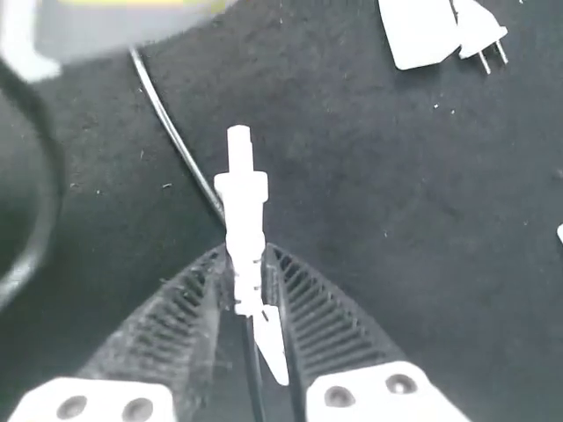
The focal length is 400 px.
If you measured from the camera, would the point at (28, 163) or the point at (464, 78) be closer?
point at (28, 163)
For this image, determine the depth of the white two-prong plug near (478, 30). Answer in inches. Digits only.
7.8
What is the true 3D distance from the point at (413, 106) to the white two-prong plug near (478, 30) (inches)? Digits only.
1.8
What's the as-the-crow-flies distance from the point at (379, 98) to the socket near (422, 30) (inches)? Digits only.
1.5
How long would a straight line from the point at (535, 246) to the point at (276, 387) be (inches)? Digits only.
6.0
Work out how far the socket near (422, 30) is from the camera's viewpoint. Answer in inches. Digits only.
7.8
